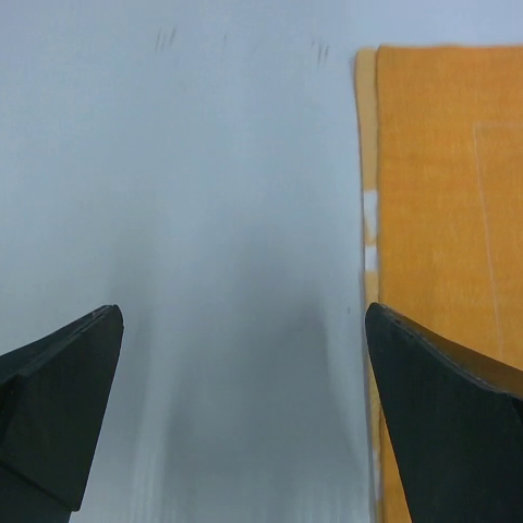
Distance, please: fingertips to the orange cloth located at (481, 124).

0.159 meters

